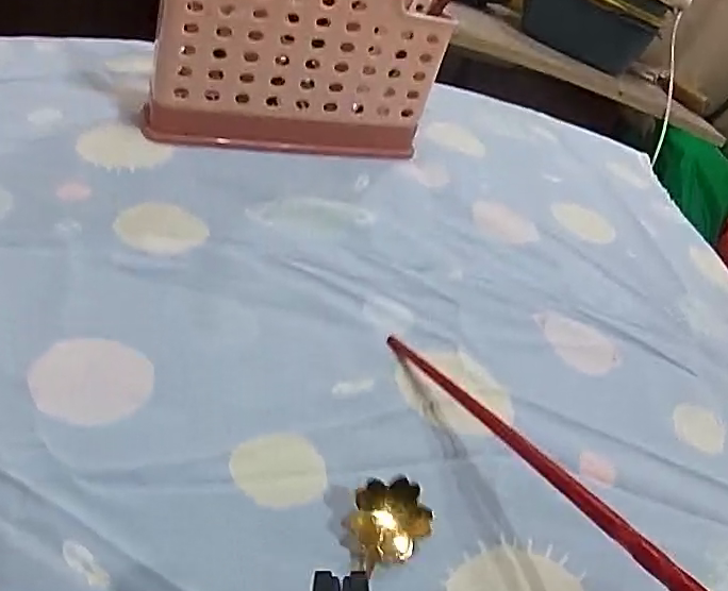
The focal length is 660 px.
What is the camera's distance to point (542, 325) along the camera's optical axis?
338mm

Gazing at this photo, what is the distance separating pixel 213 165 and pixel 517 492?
25.4 cm

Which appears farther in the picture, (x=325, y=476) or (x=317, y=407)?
(x=317, y=407)

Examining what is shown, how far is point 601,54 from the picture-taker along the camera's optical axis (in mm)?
848

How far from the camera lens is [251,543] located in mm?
197

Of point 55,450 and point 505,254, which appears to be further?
point 505,254

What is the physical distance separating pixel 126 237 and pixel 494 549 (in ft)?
0.72

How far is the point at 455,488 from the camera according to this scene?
23.7 centimetres

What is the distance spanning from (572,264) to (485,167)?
0.377ft

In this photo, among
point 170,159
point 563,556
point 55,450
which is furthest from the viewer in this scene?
point 170,159

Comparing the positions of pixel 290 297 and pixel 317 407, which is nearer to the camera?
pixel 317 407

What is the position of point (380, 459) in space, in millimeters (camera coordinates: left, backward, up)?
(-6, -239, -61)

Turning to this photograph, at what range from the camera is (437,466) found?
0.24 meters

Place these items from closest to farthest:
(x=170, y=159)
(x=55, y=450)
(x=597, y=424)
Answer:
(x=55, y=450)
(x=597, y=424)
(x=170, y=159)

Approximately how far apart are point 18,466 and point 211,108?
26.2cm

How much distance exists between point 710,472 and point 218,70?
1.166ft

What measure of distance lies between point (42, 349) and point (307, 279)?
128 millimetres

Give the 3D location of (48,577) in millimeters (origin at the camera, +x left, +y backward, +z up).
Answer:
(95, -166, -81)

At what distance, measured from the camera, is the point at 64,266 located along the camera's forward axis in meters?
0.28

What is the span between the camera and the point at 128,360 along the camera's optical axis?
243 mm

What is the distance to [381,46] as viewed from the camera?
0.39m

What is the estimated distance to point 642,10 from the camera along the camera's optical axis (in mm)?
790

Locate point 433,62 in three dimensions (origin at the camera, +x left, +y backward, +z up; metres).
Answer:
(-0.046, -0.418, 0.157)
